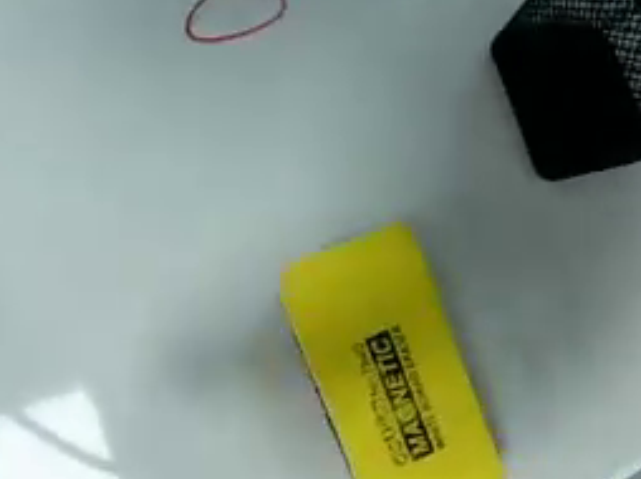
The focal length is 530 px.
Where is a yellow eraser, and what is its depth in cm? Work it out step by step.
Location: (362, 301)
Edge pixels: (328, 415), (463, 364)
Span in pixels = √((463 - 328)² + (415 - 364)²) = 144 px
Real span ≈ 4.9 cm
Depth = focal length · real span / span in pixels = 530 · 4.9 / 144 = 18.0 cm
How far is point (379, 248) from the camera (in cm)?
17.7
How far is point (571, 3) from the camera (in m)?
0.154
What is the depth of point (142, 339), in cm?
19.2
